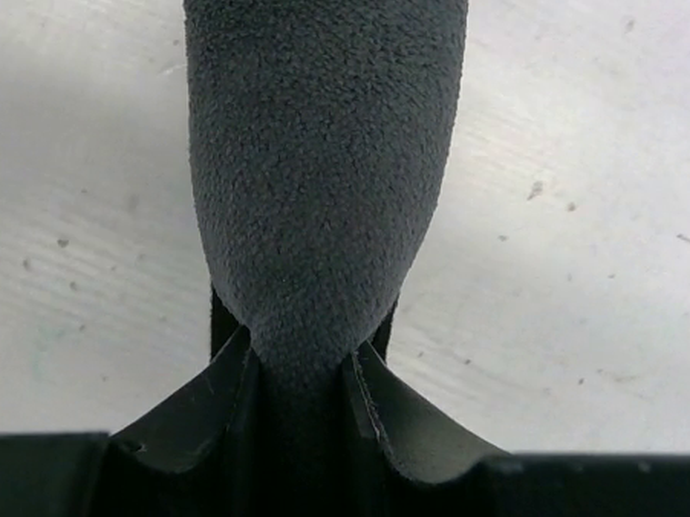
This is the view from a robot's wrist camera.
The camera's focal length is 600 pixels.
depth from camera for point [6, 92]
7.7 inches.
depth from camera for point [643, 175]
8.9 inches.
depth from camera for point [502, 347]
9.1 inches.
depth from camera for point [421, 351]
9.0 inches.
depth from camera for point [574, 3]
8.4 inches.
